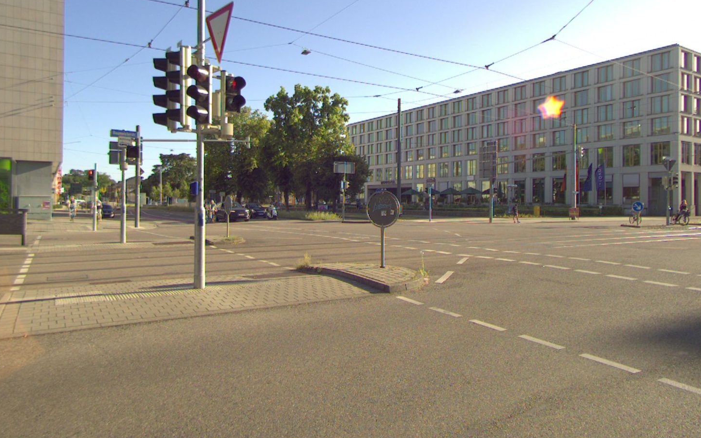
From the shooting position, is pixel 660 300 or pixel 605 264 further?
pixel 605 264

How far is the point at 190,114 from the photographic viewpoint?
664 cm

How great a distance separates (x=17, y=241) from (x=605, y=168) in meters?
79.5

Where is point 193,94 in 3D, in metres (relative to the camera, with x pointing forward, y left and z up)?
(6.52, 2.21, 1.69)

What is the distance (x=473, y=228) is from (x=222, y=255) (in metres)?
14.3

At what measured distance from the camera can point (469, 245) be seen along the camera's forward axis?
14.8 metres

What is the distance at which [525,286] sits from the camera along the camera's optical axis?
789 centimetres

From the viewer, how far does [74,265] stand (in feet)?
31.1

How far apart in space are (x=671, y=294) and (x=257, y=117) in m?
75.0

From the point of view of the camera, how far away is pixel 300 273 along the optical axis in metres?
8.34

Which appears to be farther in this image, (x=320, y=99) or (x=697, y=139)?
(x=697, y=139)

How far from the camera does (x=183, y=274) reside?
8.18 meters

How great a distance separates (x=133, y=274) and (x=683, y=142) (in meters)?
81.0

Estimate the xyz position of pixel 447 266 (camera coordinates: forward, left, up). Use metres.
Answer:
(9.61, -1.89, -0.90)

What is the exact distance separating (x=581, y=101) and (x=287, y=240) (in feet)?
250

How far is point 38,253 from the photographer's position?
1113 centimetres

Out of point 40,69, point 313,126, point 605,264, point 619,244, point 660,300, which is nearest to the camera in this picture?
point 660,300

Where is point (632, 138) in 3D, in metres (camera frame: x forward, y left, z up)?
(72.32, -41.28, 11.53)

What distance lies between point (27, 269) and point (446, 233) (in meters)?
14.7

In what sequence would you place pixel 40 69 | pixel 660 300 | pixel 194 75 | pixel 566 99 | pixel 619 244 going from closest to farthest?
1. pixel 194 75
2. pixel 660 300
3. pixel 619 244
4. pixel 40 69
5. pixel 566 99

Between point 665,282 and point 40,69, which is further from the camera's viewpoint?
point 40,69

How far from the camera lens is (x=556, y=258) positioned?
11456 mm

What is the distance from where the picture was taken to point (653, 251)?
1316 cm
